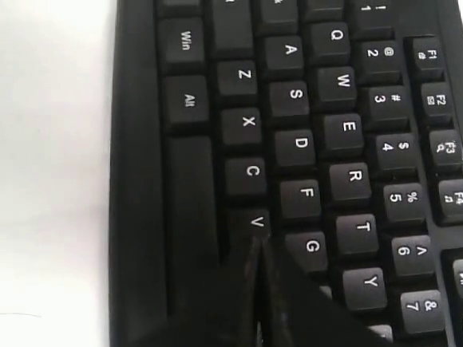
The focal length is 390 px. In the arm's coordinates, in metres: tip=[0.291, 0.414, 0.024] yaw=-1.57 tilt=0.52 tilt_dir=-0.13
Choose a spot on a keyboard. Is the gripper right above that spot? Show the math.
Keyboard: pixel (314, 124)
Going straight down, the gripper lands at: (254, 279)
Error right in the image ≈ 0.022 m
Error up in the image ≈ 0.058 m
Image right, in the arm's axes = (cos(yaw), sin(yaw)) = (cos(-1.57), sin(-1.57)) = (0.001, -1.000)
Image up, in the arm's axes = (-sin(yaw), cos(yaw)) = (1.000, 0.001)
Move = error right × image right + error up × image up = 0.022 × (0.001, -1.000) + 0.058 × (1.000, 0.001) = (0.058, -0.022) m
New position = tip + move = (0.291, 0.414) + (0.058, -0.022) = (0.349, 0.392) m
Distance to move = √(0.058² + (-0.022)²) = 0.062 m
Lined up (within 0.02 m)? 0.062 ≥ 0.02, so no
